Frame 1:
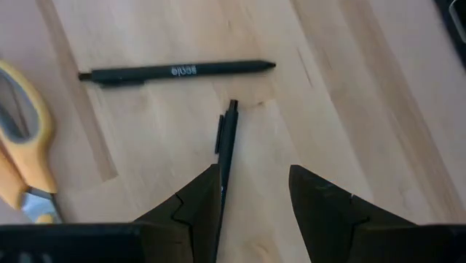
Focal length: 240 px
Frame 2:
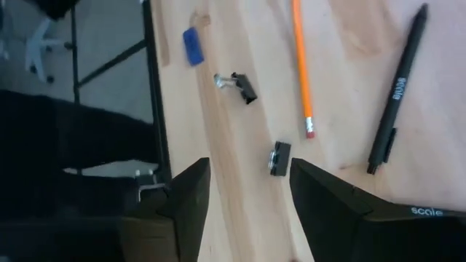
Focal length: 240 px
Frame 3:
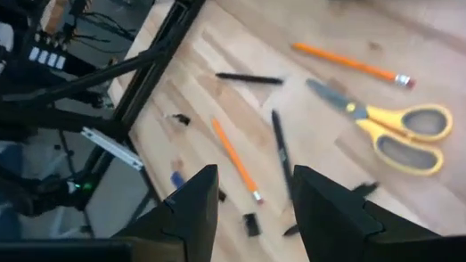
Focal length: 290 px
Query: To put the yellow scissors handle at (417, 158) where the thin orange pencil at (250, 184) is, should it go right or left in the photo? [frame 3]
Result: left
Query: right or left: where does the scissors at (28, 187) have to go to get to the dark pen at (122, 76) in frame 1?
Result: right
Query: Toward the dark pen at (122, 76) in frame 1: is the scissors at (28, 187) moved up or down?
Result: up
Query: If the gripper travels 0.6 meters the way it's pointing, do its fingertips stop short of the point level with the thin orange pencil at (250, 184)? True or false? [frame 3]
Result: False.
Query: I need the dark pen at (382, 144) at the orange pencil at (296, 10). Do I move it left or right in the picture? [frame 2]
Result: left
